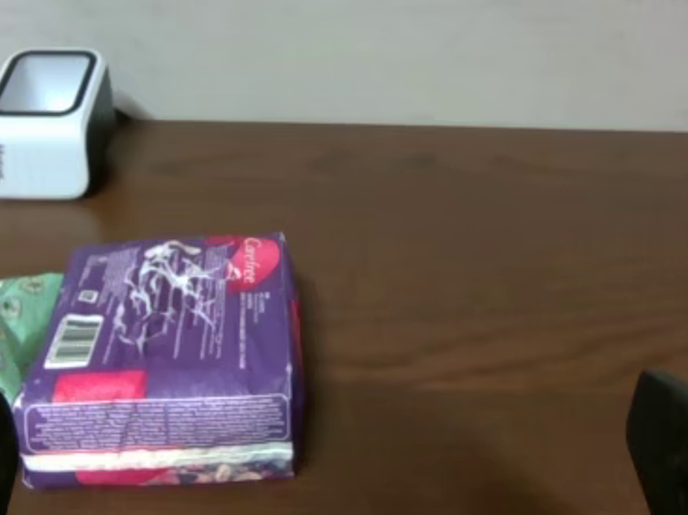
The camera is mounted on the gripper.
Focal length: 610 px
Where would you grab the purple pack, its right or left side, to pull it out toward the nearest side edge of the image? Left
Sideways bump of the purple pack with the gripper: leading edge is right or left, camera view? Left
